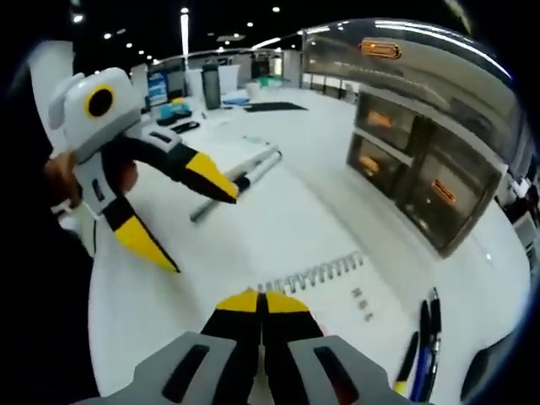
In the actual world, the spot at pixel x=118, y=230 is how far from the spot at pixel x=263, y=93?
123.4 cm
Is the separation between the spot at pixel x=221, y=269 and the camera under 7.4 cm? Reply YES or NO.
NO
I want to know how far the spot at pixel x=332, y=197 is from the camera.
22.4 cm
is the spot at pixel x=158, y=228 behind the spot at pixel x=118, y=230 depth-wise
Reply YES or NO.
YES
Depth to the spot at pixel x=121, y=223, please.
9.0 cm
Distance from camera to the spot at pixel x=263, y=93: does it exceed 200 cm? Reply YES or NO.
NO
